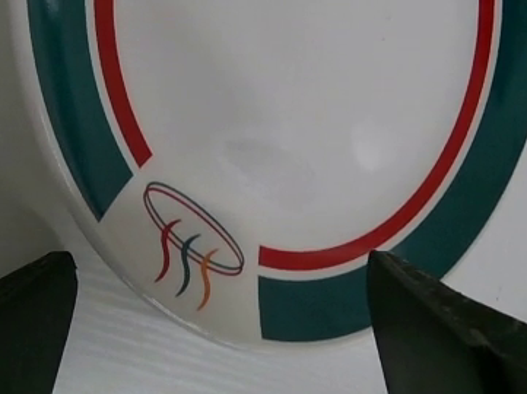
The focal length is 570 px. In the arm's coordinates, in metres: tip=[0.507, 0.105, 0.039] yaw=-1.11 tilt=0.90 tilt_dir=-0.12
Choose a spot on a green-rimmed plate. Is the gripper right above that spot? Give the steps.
Green-rimmed plate: at (283, 40)
Going straight down, the gripper lands at: (197, 255)
Error right in the picture ≈ 0.039 m
Error up in the picture ≈ 0.060 m
Picture right, in the arm's axes = (cos(yaw), sin(yaw)) = (cos(-1.11), sin(-1.11)) = (0.445, -0.896)
Picture up, in the arm's axes = (-sin(yaw), cos(yaw)) = (0.896, 0.445)
Move = error right × picture right + error up × picture up = 0.039 × (0.445, -0.896) + 0.060 × (0.896, 0.445) = (0.071, -0.008) m
New position = tip + move = (0.507, 0.105) + (0.071, -0.008) = (0.578, 0.097) m
Length of the move = √(0.071² + (-0.008)²) = 0.071 m
Lined up (within 0.02 m)? 0.071 ≥ 0.02, so no
